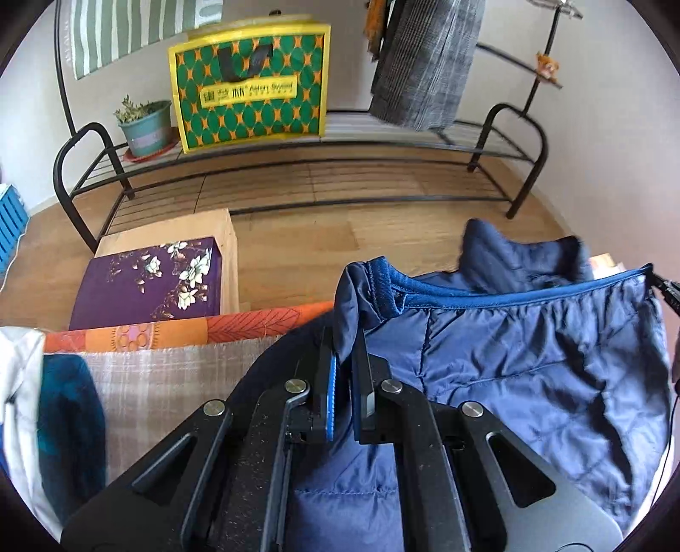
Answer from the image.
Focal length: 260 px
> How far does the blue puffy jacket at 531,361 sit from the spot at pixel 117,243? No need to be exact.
77 centimeters
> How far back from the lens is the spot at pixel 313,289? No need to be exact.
It's 61 centimeters away.
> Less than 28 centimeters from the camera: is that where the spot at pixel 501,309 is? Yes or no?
yes
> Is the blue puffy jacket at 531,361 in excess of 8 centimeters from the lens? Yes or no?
yes
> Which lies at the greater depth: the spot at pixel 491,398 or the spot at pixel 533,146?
The spot at pixel 533,146, by depth.
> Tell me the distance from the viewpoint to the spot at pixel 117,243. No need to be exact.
46 centimeters or so.
